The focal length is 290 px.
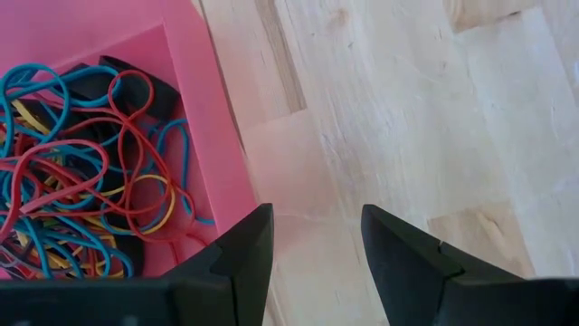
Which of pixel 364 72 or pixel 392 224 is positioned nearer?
pixel 392 224

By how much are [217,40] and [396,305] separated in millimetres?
172

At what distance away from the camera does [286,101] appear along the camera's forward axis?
174 mm

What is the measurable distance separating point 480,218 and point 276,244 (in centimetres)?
11.3

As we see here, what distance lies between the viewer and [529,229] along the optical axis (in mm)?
151

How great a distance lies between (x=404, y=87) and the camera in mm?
162

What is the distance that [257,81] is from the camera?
0.18m

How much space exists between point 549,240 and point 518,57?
0.315 feet

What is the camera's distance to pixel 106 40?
7.54 inches

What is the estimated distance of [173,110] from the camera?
179mm

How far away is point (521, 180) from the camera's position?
0.15 meters

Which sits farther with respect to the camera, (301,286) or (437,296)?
(301,286)

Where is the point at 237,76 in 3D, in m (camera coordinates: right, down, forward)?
(-0.034, -0.055, 0.179)

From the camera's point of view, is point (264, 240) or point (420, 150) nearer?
point (264, 240)

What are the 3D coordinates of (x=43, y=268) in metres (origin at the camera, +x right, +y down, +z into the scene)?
(-0.132, 0.055, 0.154)

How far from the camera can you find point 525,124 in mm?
151

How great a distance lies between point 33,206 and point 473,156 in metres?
0.23
